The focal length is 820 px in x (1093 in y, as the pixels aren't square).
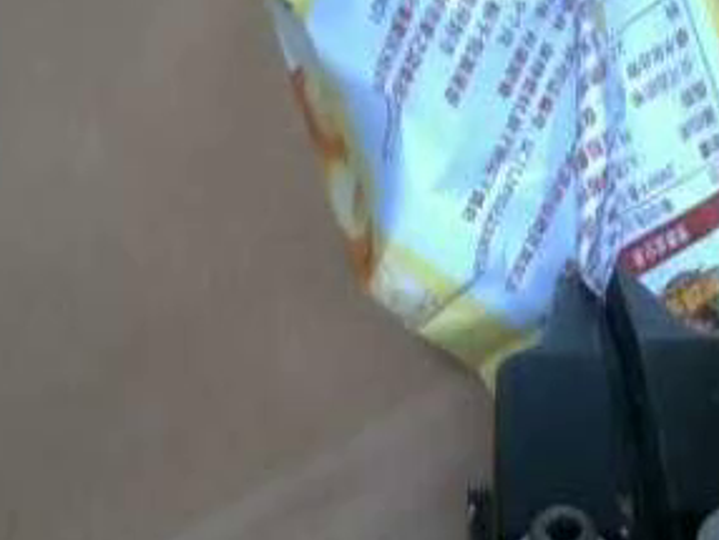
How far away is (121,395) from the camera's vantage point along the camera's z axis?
0.525 feet

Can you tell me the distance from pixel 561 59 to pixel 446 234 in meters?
0.028

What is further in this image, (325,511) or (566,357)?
(325,511)

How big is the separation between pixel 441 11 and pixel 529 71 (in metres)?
0.015

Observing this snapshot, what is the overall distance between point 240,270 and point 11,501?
0.169 ft

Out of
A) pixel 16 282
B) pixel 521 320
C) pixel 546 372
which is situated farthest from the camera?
pixel 16 282

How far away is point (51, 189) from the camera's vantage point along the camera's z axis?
0.594 ft

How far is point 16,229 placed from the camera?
0.181 meters

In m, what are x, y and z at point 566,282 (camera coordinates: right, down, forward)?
(0.034, 0.002, 0.129)

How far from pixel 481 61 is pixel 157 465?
7.9cm

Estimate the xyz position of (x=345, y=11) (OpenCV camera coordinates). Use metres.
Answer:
(-0.001, -0.029, 0.127)

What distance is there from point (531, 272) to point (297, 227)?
0.161 feet

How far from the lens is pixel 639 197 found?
0.128m

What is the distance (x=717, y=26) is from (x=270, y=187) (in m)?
0.086

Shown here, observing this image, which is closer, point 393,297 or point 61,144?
point 393,297

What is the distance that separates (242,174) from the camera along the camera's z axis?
16.7cm

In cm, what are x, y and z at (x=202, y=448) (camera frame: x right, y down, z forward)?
(-2.7, 2.4, 15.1)

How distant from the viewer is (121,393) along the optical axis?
0.526ft

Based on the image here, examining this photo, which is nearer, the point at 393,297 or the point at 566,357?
the point at 566,357

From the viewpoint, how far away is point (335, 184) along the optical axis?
5.82 inches

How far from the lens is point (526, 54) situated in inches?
4.98

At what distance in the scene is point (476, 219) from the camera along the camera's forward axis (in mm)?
132

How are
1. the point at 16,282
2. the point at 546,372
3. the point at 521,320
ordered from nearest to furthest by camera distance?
the point at 546,372, the point at 521,320, the point at 16,282
